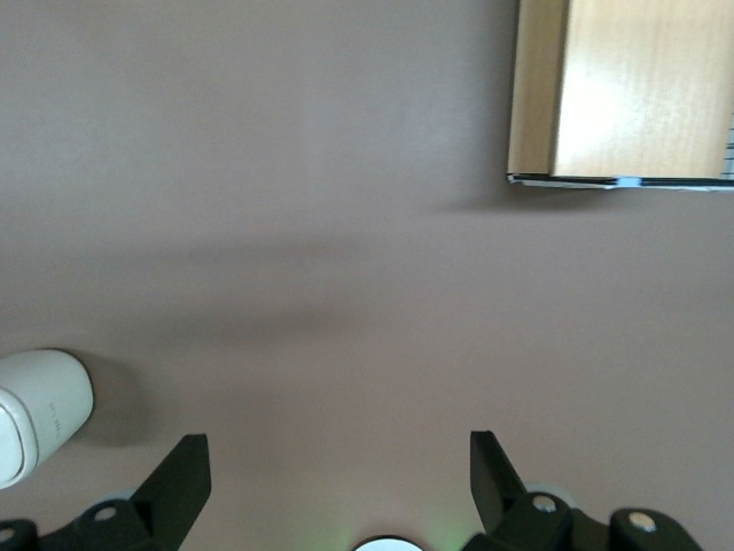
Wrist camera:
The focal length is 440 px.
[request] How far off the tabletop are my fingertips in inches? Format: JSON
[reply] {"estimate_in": 17.1}
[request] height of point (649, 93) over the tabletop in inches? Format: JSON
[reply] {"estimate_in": 6.1}
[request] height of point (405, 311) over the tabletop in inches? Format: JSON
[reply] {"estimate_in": 0.0}
